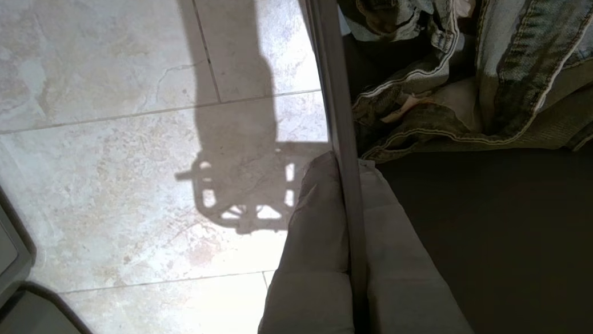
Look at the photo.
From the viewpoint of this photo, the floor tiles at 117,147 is 0.60 m away.
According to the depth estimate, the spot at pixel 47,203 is 0.65 m from the camera.
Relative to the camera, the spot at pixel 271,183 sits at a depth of 0.62 m.
